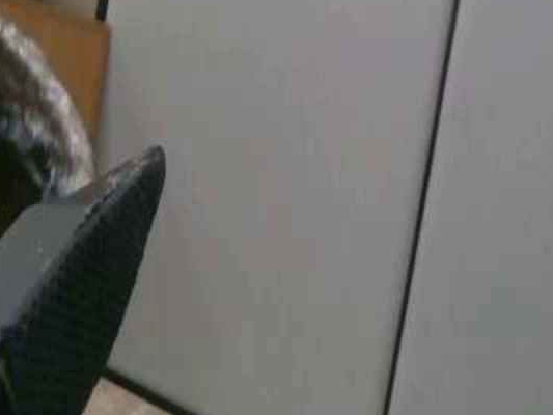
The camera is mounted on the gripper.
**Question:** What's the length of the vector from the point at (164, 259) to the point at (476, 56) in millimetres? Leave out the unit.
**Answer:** 510

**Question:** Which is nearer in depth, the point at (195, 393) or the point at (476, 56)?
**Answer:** point at (476, 56)

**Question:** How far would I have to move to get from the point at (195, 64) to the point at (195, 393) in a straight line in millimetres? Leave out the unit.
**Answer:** 373

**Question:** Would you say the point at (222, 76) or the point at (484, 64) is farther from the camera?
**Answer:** point at (222, 76)

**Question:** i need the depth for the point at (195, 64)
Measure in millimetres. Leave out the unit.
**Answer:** 755

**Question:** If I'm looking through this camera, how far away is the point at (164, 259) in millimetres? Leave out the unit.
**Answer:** 818

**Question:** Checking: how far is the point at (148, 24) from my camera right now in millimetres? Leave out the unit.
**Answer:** 785

